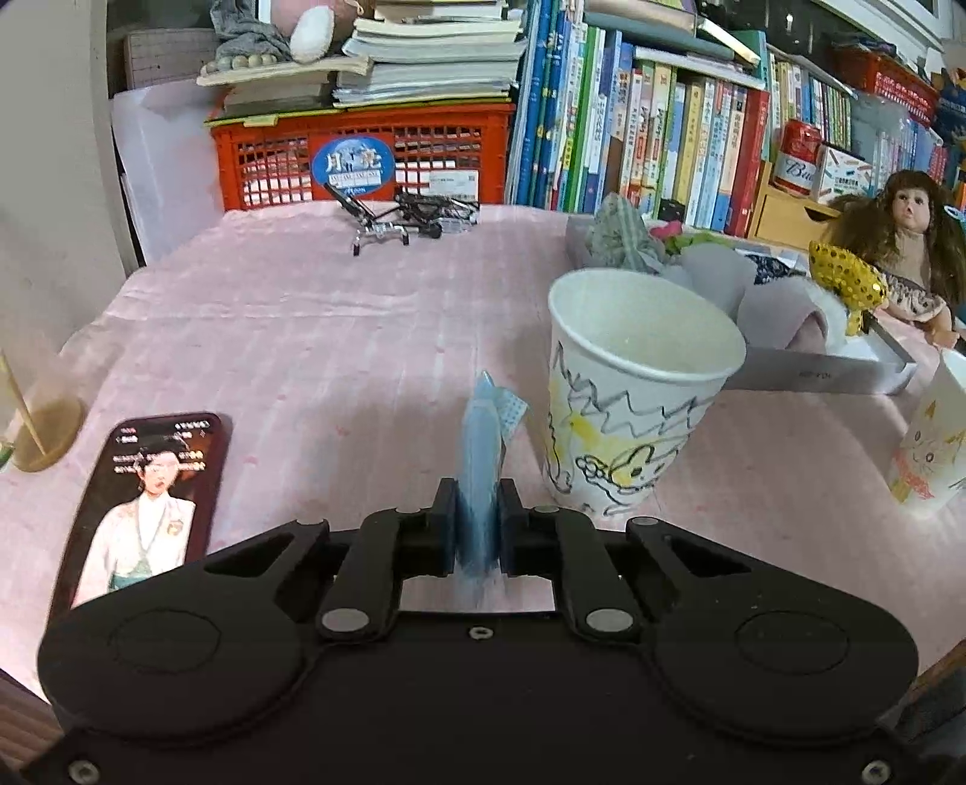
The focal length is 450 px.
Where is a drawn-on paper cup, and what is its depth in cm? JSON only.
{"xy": [628, 387], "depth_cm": 13.7}
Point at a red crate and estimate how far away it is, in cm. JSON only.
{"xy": [363, 157], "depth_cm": 49.0}
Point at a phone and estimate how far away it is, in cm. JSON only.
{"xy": [145, 502], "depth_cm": 16.2}
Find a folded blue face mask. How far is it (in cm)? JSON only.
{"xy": [483, 453], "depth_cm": 13.1}
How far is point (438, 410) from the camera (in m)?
0.241
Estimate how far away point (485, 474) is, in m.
0.128
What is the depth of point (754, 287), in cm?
29.5
